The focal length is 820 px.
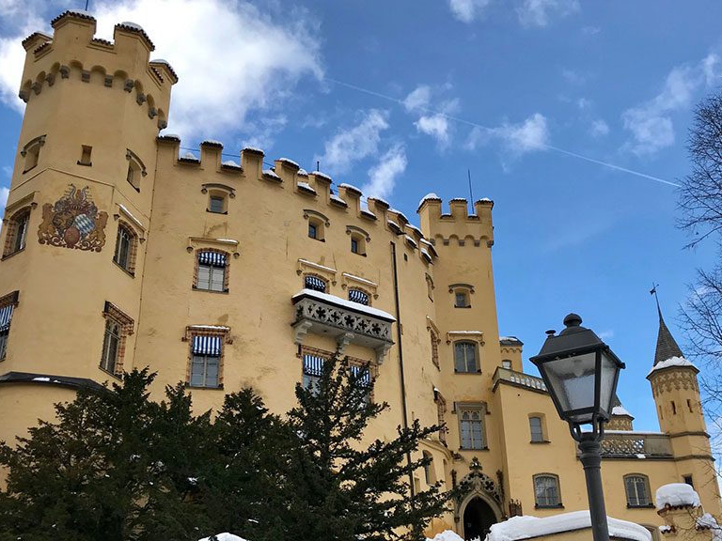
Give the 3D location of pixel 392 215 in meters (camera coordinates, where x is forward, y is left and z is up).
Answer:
(36.69, -1.42, 2.47)

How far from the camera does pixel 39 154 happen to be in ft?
89.5

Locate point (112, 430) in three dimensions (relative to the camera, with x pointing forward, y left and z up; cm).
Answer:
(1845, 555, -358)

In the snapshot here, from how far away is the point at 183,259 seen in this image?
95.4 feet

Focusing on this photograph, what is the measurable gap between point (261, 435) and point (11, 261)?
12.5 meters

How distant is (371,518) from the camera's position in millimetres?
13869

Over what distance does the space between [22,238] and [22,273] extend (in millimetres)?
1686

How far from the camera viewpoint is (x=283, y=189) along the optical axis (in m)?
32.3

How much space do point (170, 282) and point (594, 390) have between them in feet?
74.3

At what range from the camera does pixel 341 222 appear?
34015mm

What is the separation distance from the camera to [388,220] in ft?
118

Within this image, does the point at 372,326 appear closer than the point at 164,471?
No

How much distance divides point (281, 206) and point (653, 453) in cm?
2055

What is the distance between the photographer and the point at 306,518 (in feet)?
43.1

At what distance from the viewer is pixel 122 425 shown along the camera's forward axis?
18.2 m

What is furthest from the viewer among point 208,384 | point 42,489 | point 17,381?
point 208,384

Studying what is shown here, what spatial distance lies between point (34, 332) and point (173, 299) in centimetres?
523

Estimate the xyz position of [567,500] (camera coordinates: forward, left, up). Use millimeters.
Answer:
(34475, -8784, -9786)

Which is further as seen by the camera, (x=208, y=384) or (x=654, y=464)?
(x=654, y=464)

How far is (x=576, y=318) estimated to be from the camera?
27.6ft

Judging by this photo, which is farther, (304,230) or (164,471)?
(304,230)

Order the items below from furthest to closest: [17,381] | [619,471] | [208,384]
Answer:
[619,471] > [208,384] > [17,381]

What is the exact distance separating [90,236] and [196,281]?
428cm
